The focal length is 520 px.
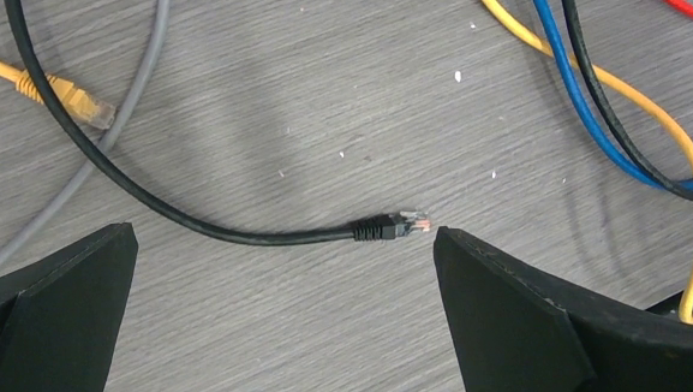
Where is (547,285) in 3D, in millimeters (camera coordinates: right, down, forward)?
(38, 17, 104)

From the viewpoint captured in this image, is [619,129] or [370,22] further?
[619,129]

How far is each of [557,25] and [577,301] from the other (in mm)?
263

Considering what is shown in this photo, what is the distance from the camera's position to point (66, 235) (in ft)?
0.79

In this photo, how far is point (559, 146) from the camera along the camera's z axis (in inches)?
12.88

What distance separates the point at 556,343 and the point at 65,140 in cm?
22.9

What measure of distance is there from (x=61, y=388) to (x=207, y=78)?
0.18 metres

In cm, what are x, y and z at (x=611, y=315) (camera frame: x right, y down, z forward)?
(4.2, 1.9, 8.8)

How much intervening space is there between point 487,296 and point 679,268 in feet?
1.05

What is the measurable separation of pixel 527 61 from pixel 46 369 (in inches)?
11.56

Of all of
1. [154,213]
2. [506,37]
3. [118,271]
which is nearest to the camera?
[118,271]

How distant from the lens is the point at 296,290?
285mm

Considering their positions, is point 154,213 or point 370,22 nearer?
point 154,213

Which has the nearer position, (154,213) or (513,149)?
(154,213)

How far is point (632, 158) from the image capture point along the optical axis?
1.076ft

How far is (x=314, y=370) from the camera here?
0.30 metres

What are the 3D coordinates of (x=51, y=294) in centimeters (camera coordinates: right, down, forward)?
(-5.7, 1.9, 9.4)

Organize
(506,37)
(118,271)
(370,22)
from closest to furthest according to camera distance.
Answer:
1. (118,271)
2. (370,22)
3. (506,37)

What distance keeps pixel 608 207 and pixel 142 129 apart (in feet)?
0.94

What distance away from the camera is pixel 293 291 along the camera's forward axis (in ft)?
0.94

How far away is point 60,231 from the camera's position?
0.789ft

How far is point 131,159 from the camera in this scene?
24.6cm

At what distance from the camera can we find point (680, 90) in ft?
1.15
